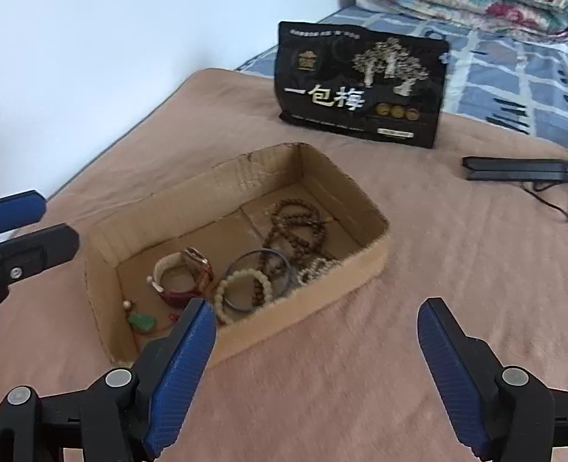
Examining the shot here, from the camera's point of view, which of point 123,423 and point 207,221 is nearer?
point 123,423

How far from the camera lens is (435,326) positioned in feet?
0.330

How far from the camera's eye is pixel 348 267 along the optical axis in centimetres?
29.3

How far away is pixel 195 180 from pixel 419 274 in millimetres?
248

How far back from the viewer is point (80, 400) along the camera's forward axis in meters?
0.074

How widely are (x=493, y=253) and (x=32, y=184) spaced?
2.029 ft

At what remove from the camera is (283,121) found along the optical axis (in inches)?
21.42

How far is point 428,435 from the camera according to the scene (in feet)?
0.783

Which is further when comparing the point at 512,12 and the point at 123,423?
the point at 512,12

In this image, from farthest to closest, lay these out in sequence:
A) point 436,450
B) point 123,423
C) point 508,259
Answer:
point 508,259 → point 436,450 → point 123,423

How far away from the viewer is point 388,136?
48.3cm

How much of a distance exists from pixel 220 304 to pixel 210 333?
0.225 meters

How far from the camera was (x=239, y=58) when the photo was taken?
0.763 meters

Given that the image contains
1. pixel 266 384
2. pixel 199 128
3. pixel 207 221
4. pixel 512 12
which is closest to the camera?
pixel 266 384

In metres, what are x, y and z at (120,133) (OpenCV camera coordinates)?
(-0.284, -0.163, 0.579)

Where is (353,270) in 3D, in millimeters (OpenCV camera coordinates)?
(58, 33, 303)

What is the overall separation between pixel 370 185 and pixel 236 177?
159mm

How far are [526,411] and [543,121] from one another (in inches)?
26.01

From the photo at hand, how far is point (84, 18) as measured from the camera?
0.425 meters

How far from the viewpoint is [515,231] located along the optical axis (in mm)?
360

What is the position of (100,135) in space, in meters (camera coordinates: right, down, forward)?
(-0.306, -0.151, 0.544)

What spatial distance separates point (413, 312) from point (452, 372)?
245mm
